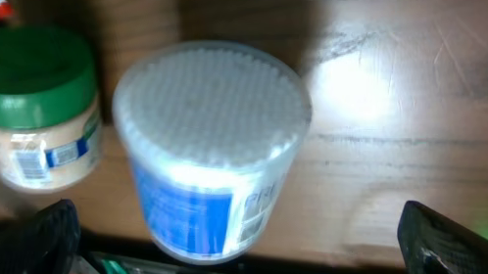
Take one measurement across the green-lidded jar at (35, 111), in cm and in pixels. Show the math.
Real span ≈ 9.8 cm
Edge pixels: (12, 28), (57, 188)
Apparent span = √((57 − 12)² + (188 − 28)²) = 166 px
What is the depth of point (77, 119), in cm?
17.6
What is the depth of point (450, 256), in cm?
7.2
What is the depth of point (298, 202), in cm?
22.6
